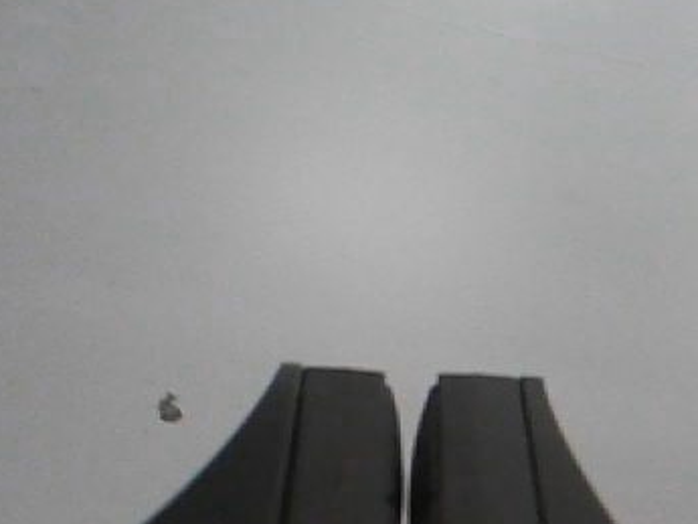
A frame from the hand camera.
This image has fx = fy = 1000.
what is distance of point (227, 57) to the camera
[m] 1.543m
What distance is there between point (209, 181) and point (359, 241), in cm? 22.9cm
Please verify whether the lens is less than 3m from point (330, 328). yes
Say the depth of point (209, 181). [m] 1.397m
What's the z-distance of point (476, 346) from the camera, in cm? 128.1cm
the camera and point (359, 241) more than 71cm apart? yes
